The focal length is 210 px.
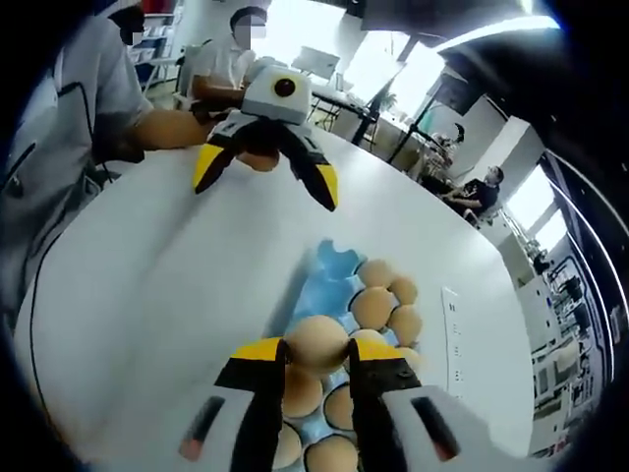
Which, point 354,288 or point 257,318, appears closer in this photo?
point 257,318

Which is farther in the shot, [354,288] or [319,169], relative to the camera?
[354,288]

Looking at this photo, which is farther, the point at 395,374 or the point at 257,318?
the point at 257,318

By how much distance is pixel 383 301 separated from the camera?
188 millimetres

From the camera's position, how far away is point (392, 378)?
0.222ft

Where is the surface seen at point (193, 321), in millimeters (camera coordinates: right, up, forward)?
(-111, -69, 153)

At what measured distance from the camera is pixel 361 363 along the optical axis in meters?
0.081

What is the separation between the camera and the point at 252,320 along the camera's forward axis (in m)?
0.178

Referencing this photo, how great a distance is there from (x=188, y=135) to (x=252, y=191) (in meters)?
0.168

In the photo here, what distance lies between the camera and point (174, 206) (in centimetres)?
21.6

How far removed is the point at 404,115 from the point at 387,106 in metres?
0.353

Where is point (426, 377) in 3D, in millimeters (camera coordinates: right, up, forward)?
(141, -172, 201)

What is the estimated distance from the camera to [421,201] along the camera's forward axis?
55.8 cm

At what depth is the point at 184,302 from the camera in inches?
6.26

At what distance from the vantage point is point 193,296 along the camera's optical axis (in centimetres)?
16.6

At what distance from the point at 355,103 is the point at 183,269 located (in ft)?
2.376

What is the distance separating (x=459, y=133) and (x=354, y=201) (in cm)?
342.8
